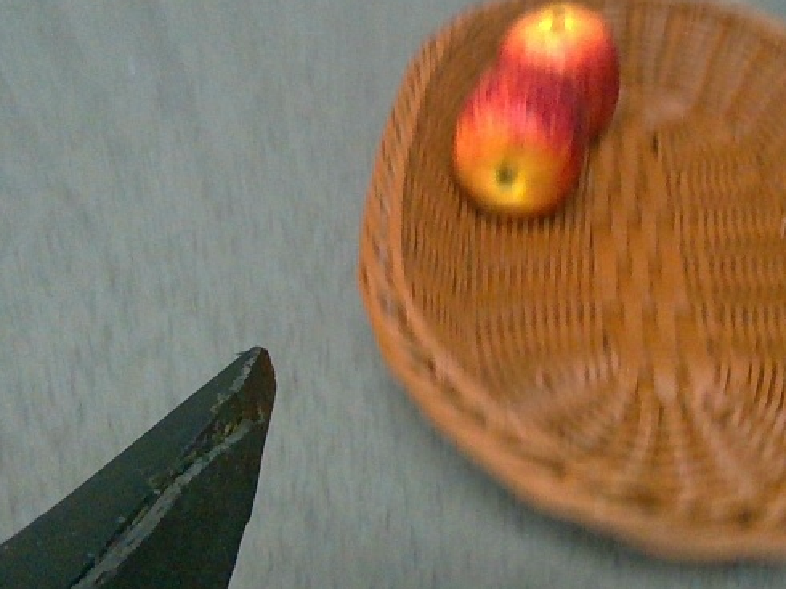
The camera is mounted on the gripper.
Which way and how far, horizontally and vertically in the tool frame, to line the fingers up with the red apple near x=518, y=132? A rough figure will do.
Go 1 cm to the right and 4 cm down.
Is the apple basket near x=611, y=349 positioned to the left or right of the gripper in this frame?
The answer is right.
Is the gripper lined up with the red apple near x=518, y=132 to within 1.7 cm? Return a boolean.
False
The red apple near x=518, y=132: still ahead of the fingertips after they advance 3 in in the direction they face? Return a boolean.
True
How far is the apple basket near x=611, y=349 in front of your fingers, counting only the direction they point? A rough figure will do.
Close to 13 cm.
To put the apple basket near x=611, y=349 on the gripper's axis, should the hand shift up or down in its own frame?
Move down.
